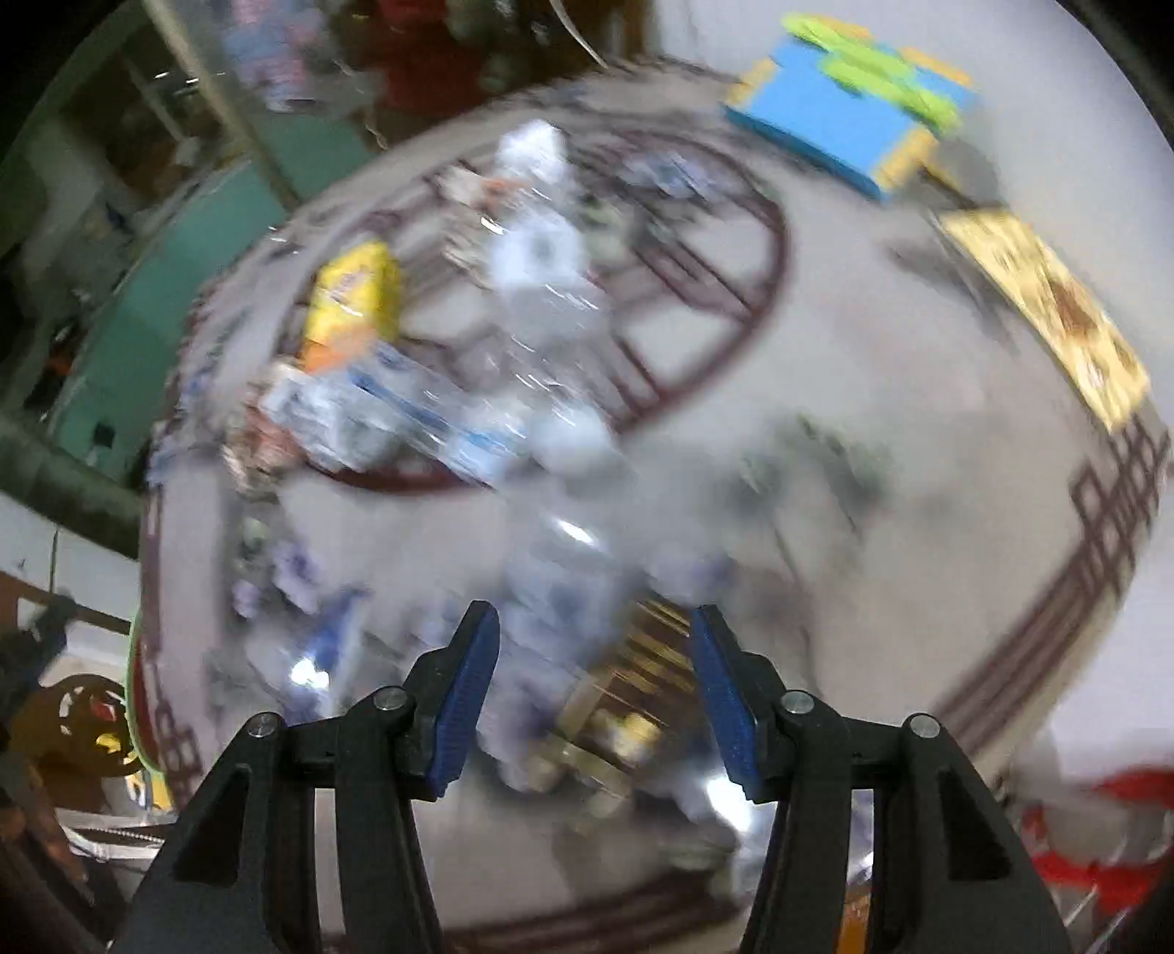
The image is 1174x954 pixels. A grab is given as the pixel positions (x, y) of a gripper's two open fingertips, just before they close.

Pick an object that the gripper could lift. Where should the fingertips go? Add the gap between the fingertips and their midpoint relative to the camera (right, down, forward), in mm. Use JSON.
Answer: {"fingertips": [[476, 240], [588, 195]], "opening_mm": 87, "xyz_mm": [-40, -198, 274]}

